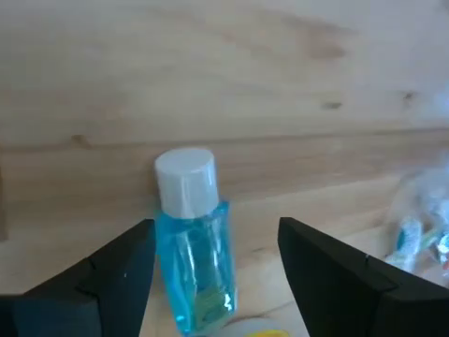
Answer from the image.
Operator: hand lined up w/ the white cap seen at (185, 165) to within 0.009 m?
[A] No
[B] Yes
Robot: A
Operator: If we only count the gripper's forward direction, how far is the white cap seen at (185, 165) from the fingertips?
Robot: 1.1 cm
